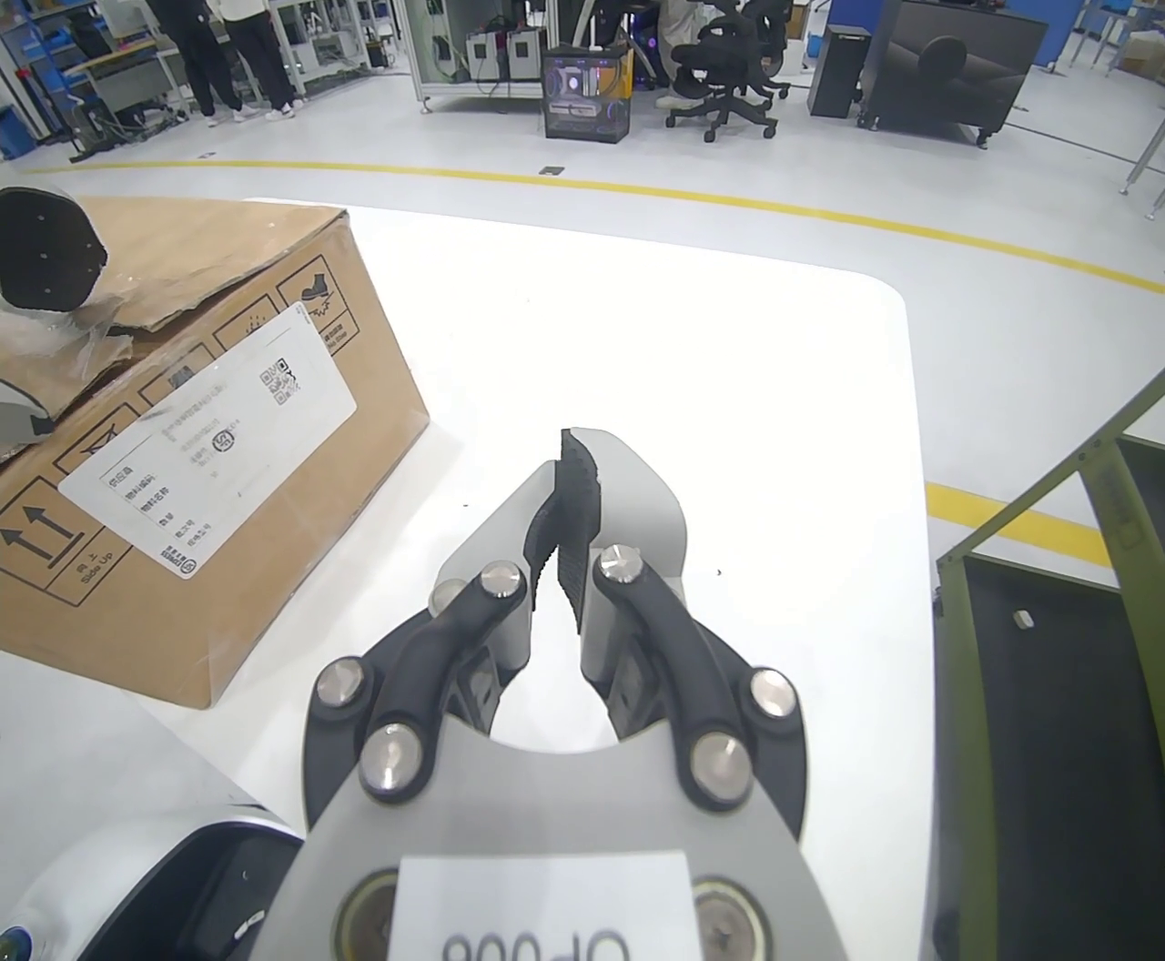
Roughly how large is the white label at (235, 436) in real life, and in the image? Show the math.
True span ≈ 12.2 cm
Edge pixels: (119, 535), (331, 355)
Span in pixels = √((331 − 119)² + (535 − 355)²) = 278 px
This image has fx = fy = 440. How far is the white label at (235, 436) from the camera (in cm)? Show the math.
Depth = focal length × true span / span in pixels = 440 × 12.2 / 278 = 19.3 cm
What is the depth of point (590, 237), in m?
0.53
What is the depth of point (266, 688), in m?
0.23
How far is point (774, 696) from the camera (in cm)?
6.7
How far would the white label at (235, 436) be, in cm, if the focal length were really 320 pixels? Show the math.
Depth = focal length × true span / span in pixels = 320 × 12.2 / 278 = 14.0 cm
